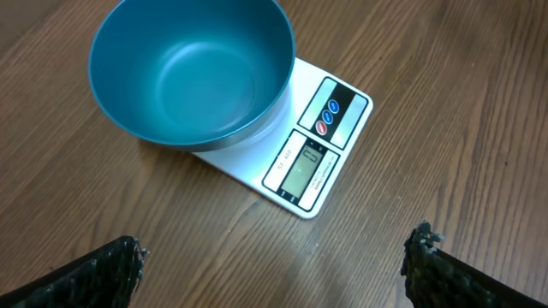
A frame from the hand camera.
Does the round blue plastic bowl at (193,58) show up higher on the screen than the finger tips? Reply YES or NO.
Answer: YES
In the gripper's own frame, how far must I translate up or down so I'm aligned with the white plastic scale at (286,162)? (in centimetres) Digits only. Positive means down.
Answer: 5.6
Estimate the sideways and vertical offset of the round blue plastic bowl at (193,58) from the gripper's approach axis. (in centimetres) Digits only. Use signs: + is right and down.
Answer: (-8.6, -3.5)
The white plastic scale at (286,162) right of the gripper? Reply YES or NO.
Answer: YES
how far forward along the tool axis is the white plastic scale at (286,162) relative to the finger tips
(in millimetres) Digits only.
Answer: 175
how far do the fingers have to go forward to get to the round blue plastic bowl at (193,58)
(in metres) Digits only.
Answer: 0.235
